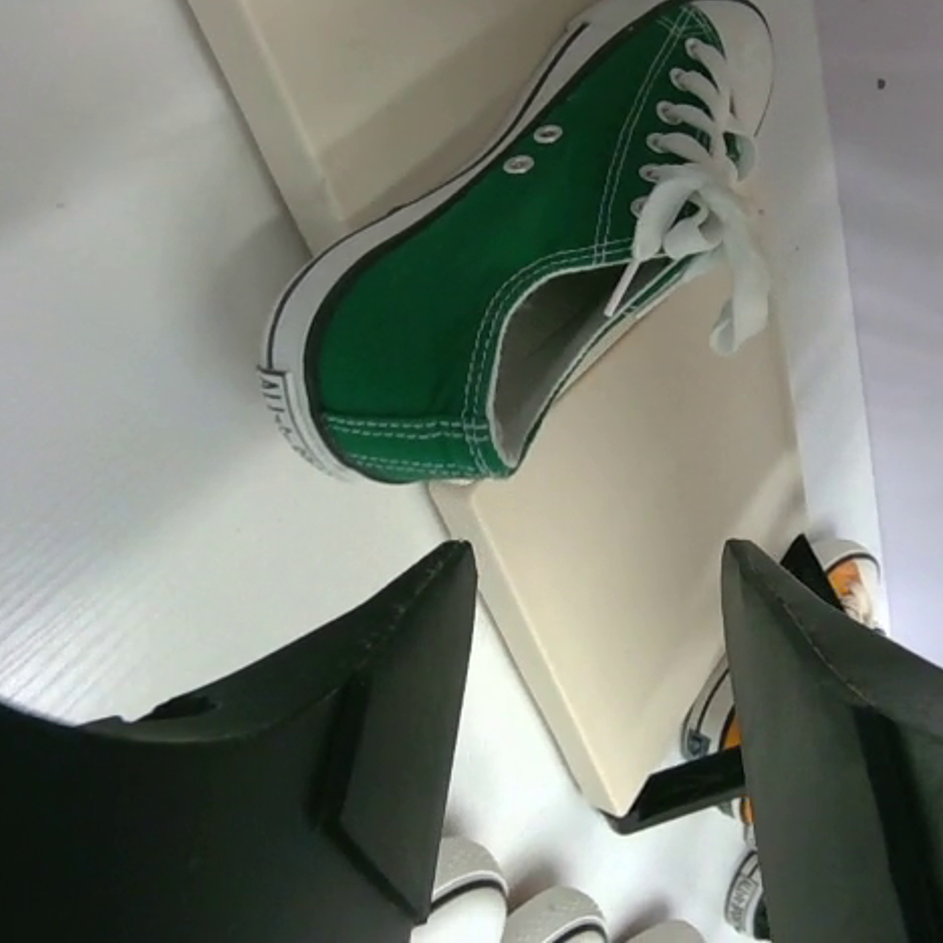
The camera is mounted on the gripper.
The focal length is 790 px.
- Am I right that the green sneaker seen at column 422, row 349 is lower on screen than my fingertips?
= no
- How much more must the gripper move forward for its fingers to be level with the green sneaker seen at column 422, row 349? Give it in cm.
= 5.8
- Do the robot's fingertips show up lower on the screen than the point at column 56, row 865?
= no
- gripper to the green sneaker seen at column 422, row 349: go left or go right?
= left
